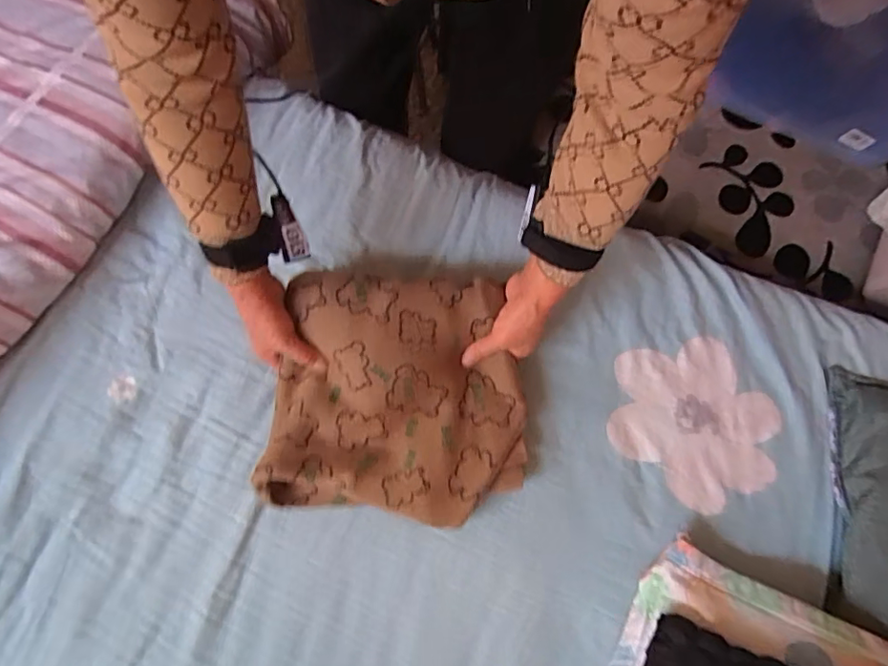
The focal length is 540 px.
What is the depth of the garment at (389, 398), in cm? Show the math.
Endpoints: (257, 462), (528, 462)
Real size ~ 30.2 cm
Size in pixels = 528 - 257 = 271 px
Depth = focal length * real size / size in pixels = 540 * 30.2 / 271 = 60.2 cm
